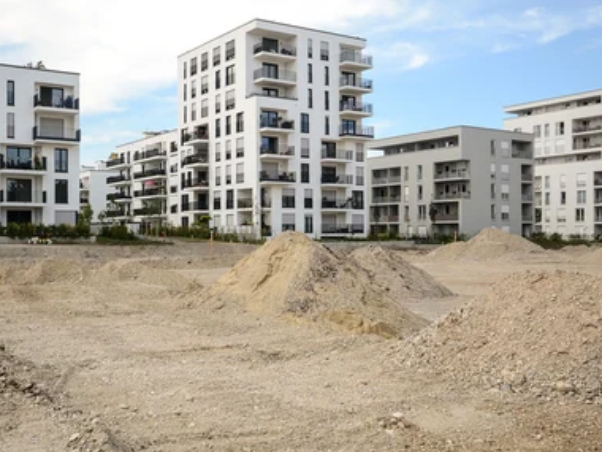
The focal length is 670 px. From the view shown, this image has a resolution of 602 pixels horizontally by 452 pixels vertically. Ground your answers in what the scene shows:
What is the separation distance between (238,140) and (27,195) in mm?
24104

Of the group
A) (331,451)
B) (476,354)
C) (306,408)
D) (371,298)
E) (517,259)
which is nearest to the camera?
(331,451)

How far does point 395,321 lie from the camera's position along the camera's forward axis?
16.1 metres

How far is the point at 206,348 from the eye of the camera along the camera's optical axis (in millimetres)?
12761

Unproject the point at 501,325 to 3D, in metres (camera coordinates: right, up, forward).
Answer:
(3.17, -1.58, 10.92)

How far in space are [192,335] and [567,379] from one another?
7697 mm

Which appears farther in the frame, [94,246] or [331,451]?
[94,246]

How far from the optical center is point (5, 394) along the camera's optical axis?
8.89 m

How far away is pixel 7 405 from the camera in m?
8.33

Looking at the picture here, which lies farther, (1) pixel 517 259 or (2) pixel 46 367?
(1) pixel 517 259

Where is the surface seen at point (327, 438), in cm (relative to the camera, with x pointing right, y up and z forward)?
(28, -228, 731)

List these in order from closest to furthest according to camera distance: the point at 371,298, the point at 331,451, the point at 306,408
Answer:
the point at 331,451 → the point at 306,408 → the point at 371,298

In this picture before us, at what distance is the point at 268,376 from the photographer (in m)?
10.3

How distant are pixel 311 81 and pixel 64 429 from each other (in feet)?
240

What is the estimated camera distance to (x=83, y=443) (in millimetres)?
6756

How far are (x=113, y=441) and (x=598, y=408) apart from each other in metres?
5.79

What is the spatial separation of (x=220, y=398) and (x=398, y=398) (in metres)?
2.32

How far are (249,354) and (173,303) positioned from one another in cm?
786

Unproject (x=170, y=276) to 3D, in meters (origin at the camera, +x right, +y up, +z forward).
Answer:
(-5.18, -2.00, 26.47)

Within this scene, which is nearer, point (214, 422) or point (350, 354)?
point (214, 422)

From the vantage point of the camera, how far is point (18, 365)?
10861mm

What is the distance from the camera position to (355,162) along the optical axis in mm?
80326

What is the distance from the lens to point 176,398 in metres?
8.85
